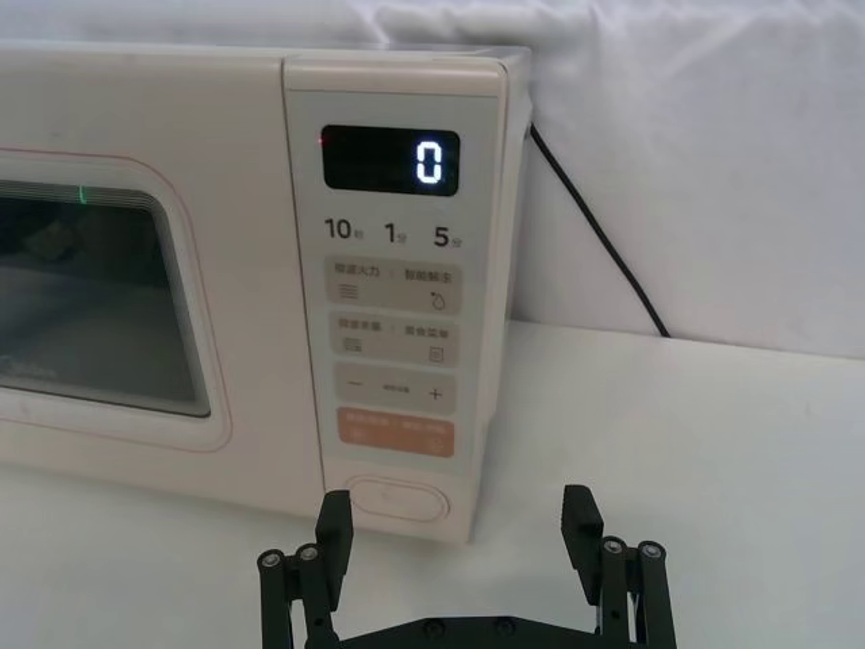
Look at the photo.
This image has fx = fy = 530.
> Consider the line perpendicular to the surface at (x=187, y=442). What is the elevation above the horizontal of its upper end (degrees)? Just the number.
1
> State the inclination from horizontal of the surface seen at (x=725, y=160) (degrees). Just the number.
88
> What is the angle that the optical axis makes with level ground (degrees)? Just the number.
30
